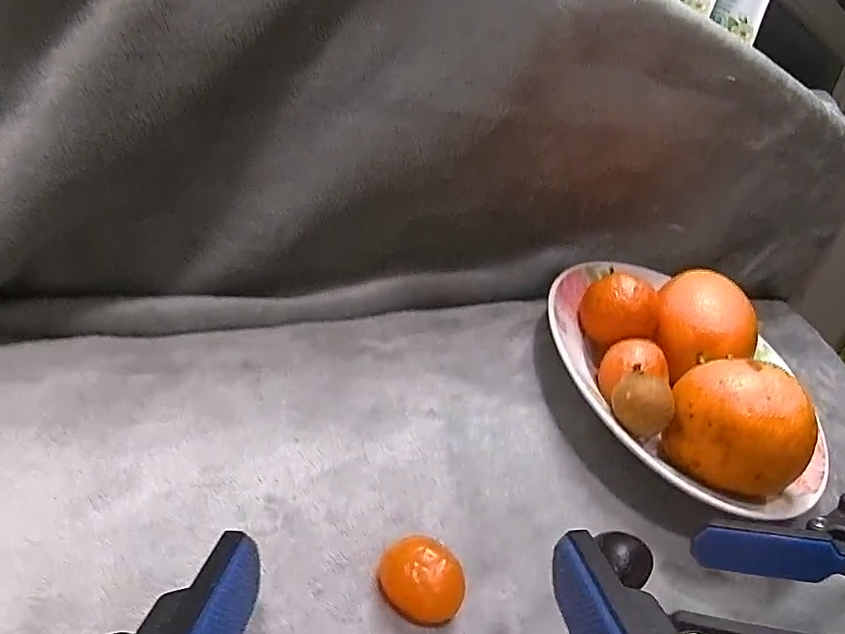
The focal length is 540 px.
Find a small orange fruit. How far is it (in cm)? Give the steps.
Location: (419, 574)
Endpoints: (395, 608), (451, 552)
Size in the image = √((451 - 395)² + (608 - 552)²) = 79 px
Actual size ≈ 2.4 cm
Depth = focal length × actual size / size in the image = 540 × 2.4 / 79 = 16.4 cm
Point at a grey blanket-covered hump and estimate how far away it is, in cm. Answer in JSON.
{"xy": [292, 79], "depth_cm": 17.8}
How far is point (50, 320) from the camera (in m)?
0.198
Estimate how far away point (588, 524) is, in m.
0.200
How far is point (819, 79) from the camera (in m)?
1.155
